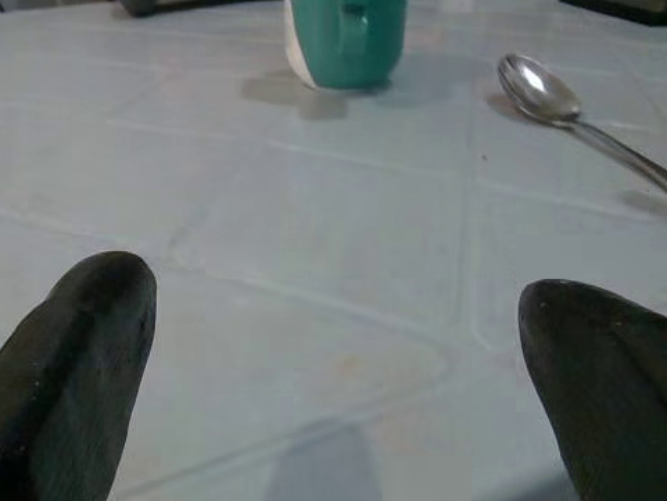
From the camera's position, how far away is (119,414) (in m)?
0.082

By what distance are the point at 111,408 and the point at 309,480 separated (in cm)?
7.3

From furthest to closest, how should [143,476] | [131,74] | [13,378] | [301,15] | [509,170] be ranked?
[131,74], [301,15], [509,170], [143,476], [13,378]

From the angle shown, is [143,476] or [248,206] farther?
[248,206]

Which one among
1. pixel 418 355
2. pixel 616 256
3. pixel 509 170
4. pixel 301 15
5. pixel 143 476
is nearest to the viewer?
pixel 143 476

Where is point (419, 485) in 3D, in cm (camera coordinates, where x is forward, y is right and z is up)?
(13.7, 2.1, -5.7)

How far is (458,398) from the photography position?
0.160m

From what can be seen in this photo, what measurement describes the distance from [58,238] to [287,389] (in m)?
0.129

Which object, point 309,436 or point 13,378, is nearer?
point 13,378

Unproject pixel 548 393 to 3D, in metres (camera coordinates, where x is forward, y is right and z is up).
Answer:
(0.099, 0.037, -0.025)

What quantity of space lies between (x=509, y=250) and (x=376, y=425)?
10.0 centimetres

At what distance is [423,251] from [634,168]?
0.134m

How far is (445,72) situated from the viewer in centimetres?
41.1

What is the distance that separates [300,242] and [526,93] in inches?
7.51

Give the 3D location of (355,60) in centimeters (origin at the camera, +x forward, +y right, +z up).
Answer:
(33.3, 1.3, 11.1)

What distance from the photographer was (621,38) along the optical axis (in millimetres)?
509

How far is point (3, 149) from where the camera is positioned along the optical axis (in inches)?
12.13

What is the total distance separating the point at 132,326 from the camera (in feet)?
0.283

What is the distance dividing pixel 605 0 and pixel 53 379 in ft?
2.242

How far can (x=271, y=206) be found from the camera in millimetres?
248

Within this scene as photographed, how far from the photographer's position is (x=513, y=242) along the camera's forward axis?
0.226m

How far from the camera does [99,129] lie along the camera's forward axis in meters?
0.328

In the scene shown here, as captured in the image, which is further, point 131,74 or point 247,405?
point 131,74
